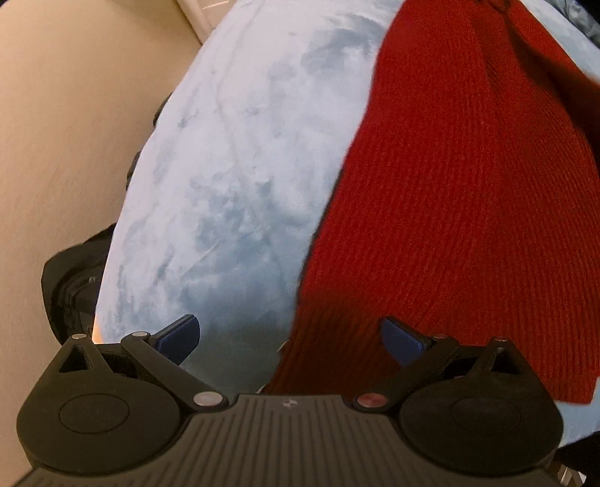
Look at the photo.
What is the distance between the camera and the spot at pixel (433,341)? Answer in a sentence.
Measured from the camera, the spot at pixel (433,341) is 9.4 centimetres away.

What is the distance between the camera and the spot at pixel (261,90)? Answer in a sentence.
Measured from the camera, the spot at pixel (261,90) is 24.9 centimetres away.

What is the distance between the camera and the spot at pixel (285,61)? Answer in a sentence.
Measured from the camera, the spot at pixel (285,61) is 25.9 centimetres away.

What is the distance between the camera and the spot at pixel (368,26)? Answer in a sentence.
Measured from the camera, the spot at pixel (368,26) is 26.0 centimetres away.

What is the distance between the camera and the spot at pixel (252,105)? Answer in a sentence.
Measured from the camera, the spot at pixel (252,105) is 24.4 centimetres away.

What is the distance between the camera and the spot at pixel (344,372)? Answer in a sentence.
Measured from the camera, the spot at pixel (344,372) is 14.9 centimetres away.

